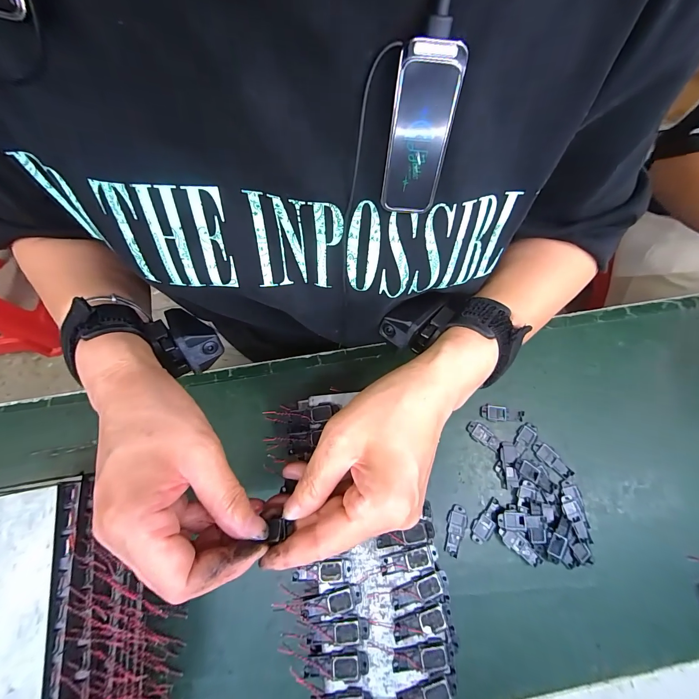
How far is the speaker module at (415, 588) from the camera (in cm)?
22.0
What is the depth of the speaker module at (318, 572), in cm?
22.4
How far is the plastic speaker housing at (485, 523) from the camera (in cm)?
28.6
